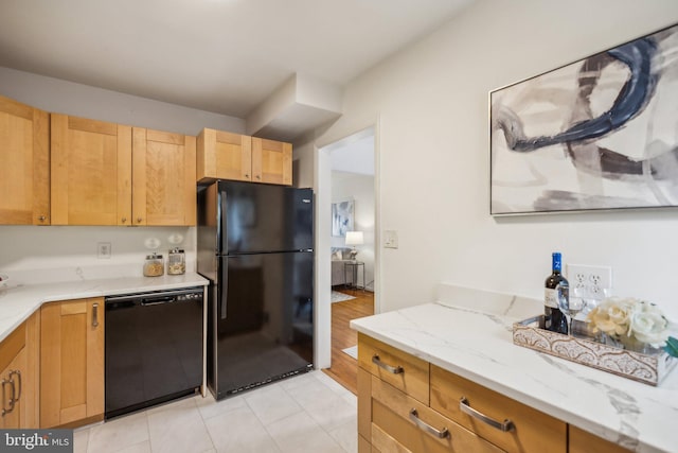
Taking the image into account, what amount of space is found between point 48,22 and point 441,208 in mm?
2392

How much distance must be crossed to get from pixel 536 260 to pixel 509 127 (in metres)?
0.60

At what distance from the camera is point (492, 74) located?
1.43 meters

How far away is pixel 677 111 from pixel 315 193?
2.20 m

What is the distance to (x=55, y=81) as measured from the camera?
2.27 meters

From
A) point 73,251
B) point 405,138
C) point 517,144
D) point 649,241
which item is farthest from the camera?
point 73,251

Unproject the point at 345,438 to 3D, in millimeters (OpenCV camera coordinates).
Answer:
(42, 1306, 1834)

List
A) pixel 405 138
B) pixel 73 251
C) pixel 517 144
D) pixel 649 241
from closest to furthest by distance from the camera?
pixel 649 241, pixel 517 144, pixel 405 138, pixel 73 251

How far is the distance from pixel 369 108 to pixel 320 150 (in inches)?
26.6

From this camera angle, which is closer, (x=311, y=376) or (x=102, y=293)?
(x=102, y=293)

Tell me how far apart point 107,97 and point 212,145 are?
98 centimetres

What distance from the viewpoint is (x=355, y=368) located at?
109 inches

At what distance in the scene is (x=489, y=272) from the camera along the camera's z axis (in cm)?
142

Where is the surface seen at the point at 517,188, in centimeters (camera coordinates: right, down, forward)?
(79, -17, 132)

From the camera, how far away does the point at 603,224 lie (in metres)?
1.08

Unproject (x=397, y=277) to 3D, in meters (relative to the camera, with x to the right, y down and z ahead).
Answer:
(0.38, 0.33, 1.91)

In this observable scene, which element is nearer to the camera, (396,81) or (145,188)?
(396,81)

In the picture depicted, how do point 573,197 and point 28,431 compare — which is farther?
point 28,431

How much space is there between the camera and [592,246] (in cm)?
111

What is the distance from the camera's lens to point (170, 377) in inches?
85.4

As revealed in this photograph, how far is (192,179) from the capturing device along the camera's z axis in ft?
8.38

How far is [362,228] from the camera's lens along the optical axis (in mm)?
6734

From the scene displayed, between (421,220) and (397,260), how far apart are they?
0.32 metres
